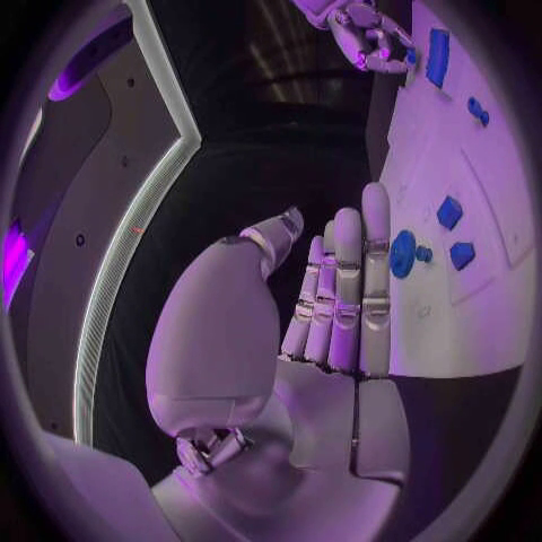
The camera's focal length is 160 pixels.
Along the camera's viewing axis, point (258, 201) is 912 mm out.
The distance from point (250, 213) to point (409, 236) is 840 mm.
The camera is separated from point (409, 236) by 161 mm.
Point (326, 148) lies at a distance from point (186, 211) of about 1107 mm.
